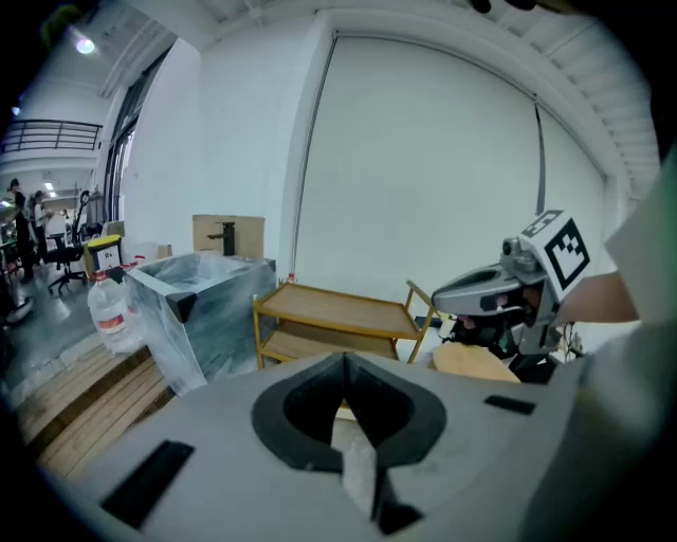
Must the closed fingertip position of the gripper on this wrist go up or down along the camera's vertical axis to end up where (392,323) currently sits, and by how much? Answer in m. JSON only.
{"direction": "down", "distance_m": 0.183}

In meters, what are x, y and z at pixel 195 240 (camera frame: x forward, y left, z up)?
(0.850, 0.964, 0.191)

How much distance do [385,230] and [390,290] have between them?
1.185 ft

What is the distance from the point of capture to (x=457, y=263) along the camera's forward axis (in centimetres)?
84.3

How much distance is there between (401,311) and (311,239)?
633mm

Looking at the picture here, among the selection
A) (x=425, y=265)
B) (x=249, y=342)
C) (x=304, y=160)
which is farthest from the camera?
(x=425, y=265)

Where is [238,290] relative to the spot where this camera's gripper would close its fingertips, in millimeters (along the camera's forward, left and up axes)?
(394, 360, -22)

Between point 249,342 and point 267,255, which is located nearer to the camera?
point 249,342

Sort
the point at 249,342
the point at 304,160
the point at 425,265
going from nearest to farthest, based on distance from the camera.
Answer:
the point at 249,342 → the point at 304,160 → the point at 425,265

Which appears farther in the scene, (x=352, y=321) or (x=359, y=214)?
(x=359, y=214)

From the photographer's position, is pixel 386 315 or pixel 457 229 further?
pixel 457 229

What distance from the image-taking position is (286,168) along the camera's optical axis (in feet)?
2.177

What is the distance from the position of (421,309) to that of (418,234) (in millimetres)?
488

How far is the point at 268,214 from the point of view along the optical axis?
2.413 feet

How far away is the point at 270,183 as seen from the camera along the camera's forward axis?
69.4 cm

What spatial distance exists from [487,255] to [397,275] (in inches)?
24.55

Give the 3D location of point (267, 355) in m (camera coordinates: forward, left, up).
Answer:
(0.623, 0.318, -0.382)

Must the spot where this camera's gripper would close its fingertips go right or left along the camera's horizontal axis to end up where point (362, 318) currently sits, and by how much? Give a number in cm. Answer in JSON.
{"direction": "right", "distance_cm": 9.2}

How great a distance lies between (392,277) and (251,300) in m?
0.750

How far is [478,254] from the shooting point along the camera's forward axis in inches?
31.84

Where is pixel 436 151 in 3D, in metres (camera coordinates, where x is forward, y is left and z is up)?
(0.694, -0.548, 0.660)

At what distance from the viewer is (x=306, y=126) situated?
0.691 meters

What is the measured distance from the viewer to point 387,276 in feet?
3.010

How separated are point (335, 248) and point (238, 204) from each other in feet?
1.955

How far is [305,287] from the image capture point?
840mm

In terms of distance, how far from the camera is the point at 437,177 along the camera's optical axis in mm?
735

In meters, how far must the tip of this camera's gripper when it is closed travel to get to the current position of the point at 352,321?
0.541
